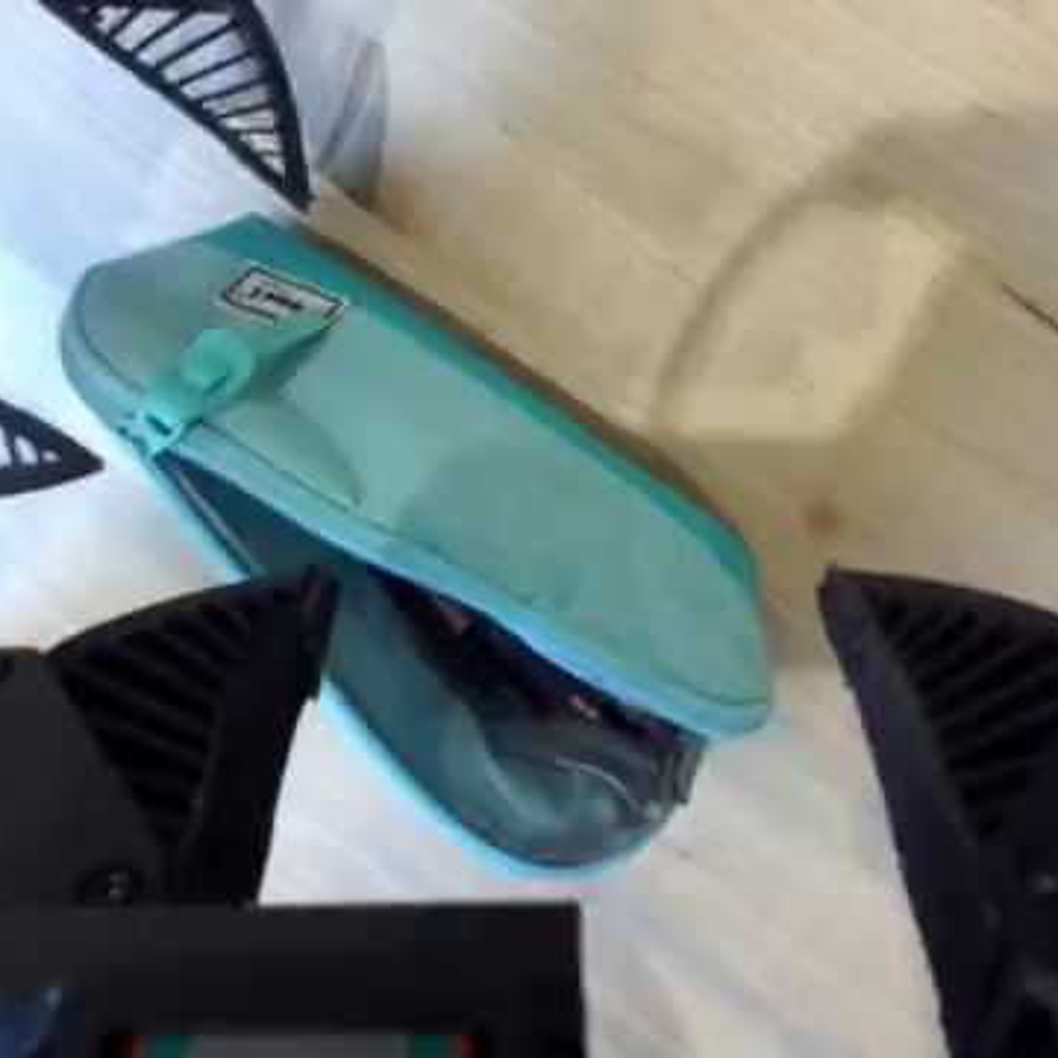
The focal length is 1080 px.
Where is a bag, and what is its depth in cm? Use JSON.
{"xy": [368, 501], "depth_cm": 27.9}
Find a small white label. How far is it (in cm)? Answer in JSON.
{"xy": [265, 295], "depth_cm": 32.0}
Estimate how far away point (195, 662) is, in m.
0.152
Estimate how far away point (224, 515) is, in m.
0.292
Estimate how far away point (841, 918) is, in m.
0.365
